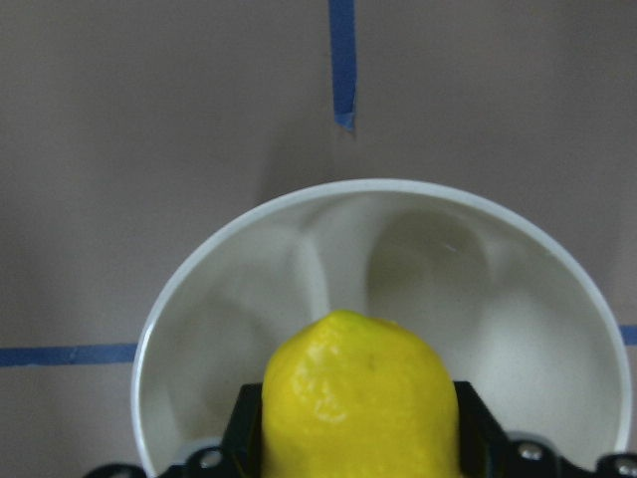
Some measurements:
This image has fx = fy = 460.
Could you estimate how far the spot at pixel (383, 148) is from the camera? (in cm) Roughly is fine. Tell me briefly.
The z-distance from the camera to the spot at pixel (383, 148) is 19 cm.
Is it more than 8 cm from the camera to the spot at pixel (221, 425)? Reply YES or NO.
YES
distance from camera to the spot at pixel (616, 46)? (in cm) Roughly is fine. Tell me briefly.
The z-distance from the camera to the spot at pixel (616, 46) is 18 cm.
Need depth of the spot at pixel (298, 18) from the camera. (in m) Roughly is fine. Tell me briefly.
Measured from the camera, the spot at pixel (298, 18) is 0.18 m away.
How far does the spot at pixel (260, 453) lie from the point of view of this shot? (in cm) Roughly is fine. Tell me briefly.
Along the camera's viewing axis, the spot at pixel (260, 453) is 13 cm out.
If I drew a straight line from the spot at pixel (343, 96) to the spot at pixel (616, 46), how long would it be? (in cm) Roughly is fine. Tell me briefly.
The distance from the spot at pixel (343, 96) to the spot at pixel (616, 46) is 11 cm.
